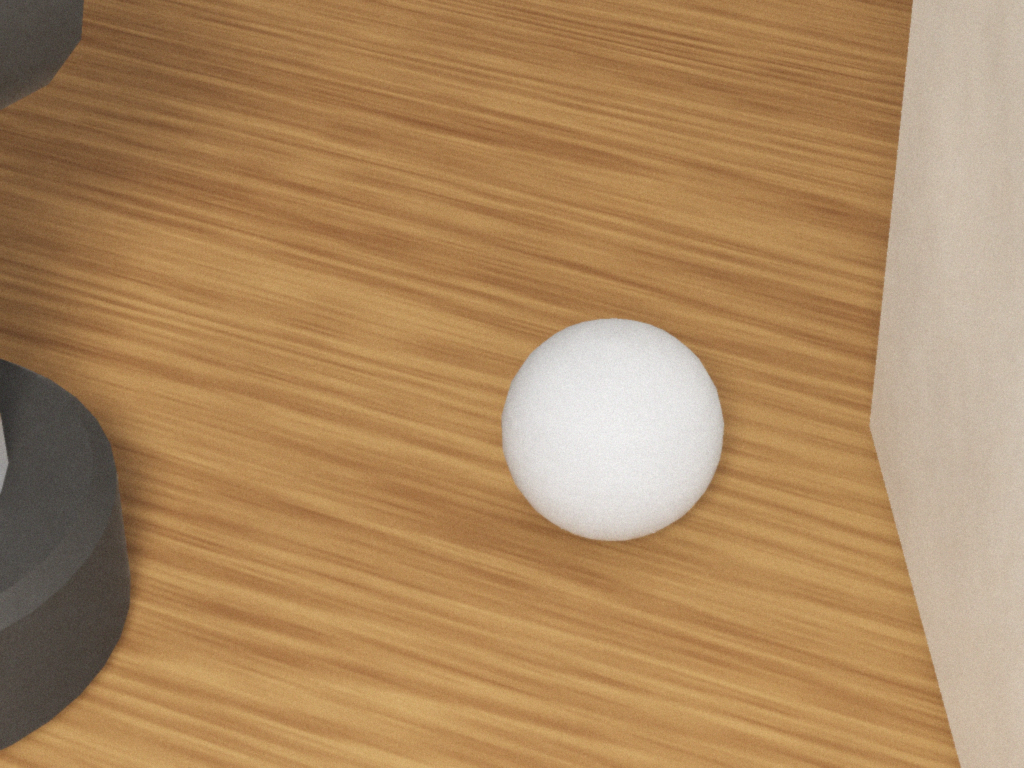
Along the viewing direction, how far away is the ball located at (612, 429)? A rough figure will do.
48 cm
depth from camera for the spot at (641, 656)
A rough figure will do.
48 cm
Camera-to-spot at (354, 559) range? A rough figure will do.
50 cm
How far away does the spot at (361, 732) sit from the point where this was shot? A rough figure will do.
47 cm
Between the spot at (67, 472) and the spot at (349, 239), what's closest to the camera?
The spot at (67, 472)
